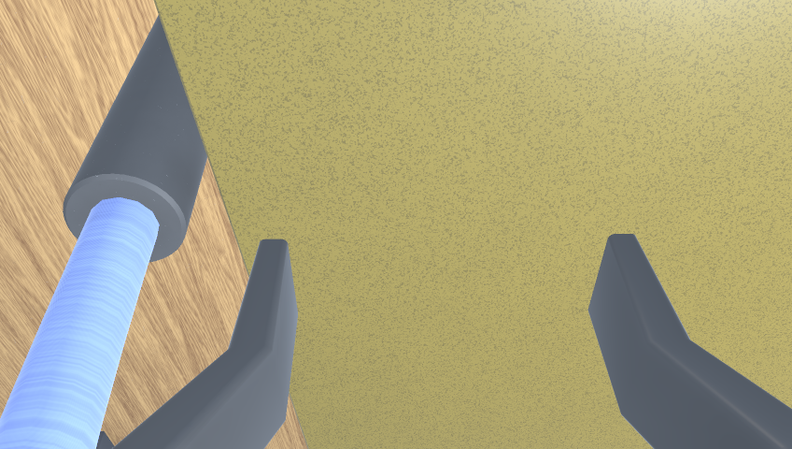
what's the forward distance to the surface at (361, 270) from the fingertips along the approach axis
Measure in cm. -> Still 31.6 centimeters.
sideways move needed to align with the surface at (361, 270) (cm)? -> Just about 3.3 centimeters to the left.
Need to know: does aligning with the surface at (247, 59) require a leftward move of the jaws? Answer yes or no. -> Yes.
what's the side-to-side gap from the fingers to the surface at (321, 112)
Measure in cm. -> About 5.6 centimeters to the left.
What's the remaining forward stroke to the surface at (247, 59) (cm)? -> 31.5 centimeters or so.
